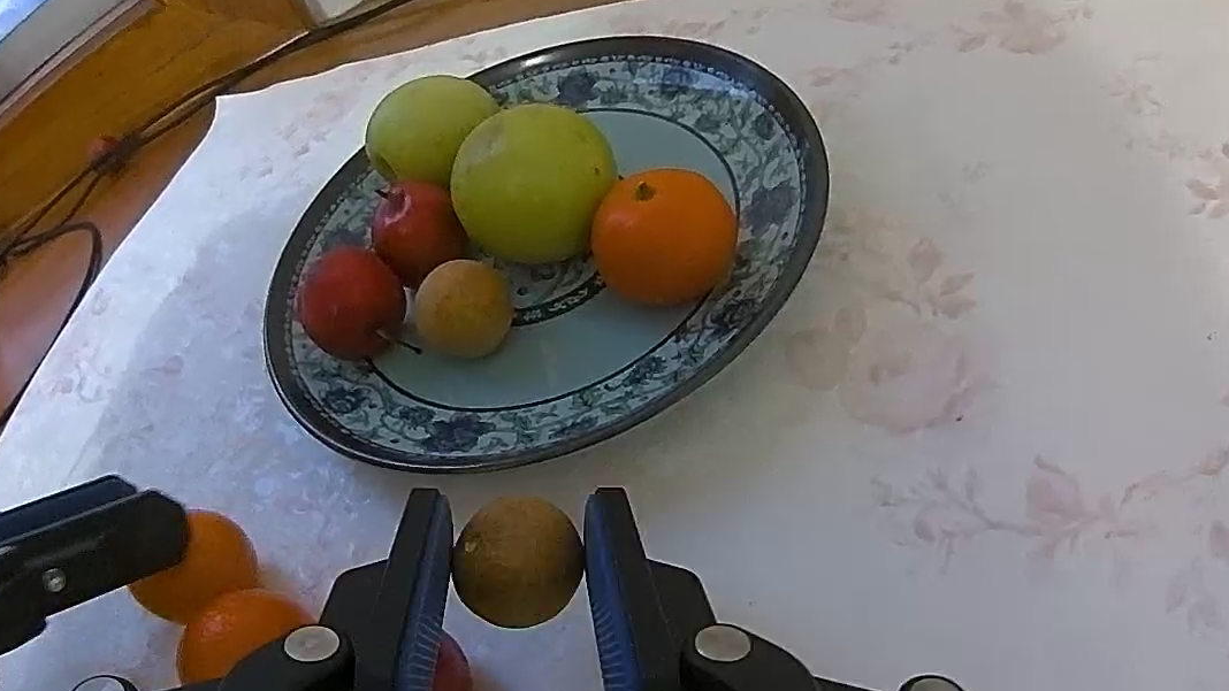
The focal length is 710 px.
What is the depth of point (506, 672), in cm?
14.1
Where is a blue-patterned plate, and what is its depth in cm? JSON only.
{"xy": [587, 362], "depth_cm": 17.9}
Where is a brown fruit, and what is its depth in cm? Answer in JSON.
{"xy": [517, 565], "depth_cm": 11.5}
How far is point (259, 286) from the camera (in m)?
0.27
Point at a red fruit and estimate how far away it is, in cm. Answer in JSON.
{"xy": [350, 300], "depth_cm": 19.0}
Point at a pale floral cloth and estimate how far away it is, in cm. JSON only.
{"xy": [1085, 425], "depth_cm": 11.9}
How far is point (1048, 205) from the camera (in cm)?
15.5
